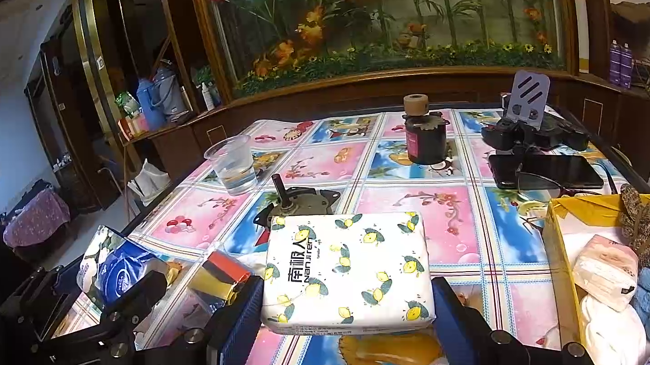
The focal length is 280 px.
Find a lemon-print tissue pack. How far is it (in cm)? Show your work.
Pixel: (338, 274)
Edges: (264, 277), (428, 270)
Size in the image = sqrt((428 - 264)**2 + (277 - 270)**2) = 164 px
Physical size ~ 6.9 cm
Depth = focal length * physical size / size in the image = 280 * 6.9 / 164 = 11.8 cm
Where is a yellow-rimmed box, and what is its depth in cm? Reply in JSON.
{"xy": [575, 219], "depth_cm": 19.3}
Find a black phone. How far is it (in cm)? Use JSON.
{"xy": [572, 172], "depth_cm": 27.4}
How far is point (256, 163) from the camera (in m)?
0.499
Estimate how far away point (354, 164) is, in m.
0.416
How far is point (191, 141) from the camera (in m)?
1.416
